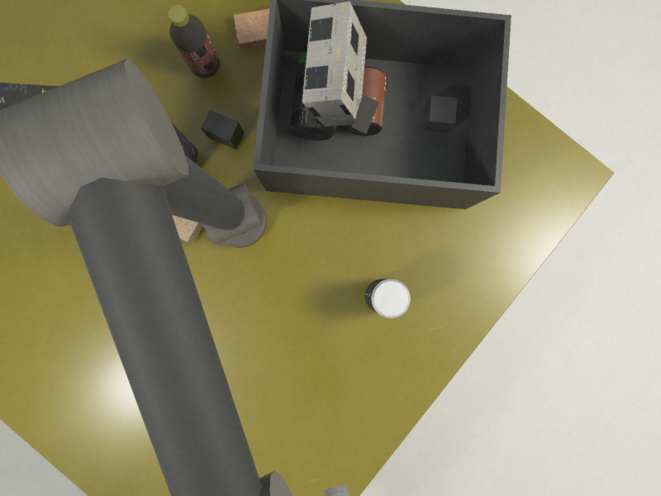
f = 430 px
Q1. I'm trying to figure out if the box at <335, 64> or pixel <244, 240> is closer to the camera. Which?
A1. the box at <335, 64>

Q2. Estimate how far from the lens pixel <124, 174> is. Report lengths in cm. A rough figure will do.
A2. 27 cm

Q3. What distance is the can at <387, 298> from the camera at? Report lengths in cm. A rough figure will do.
A3. 73 cm

Q4. Report the point-to-point distance between the can at <387, 298> and the block at <222, 130>. Report lengths in cm. A rough figure will do.
A4. 43 cm

Q5. What depth would a depth sensor at the camera report for pixel <90, 289>? Report lengths in cm. A rough figure will do.
A5. 84 cm

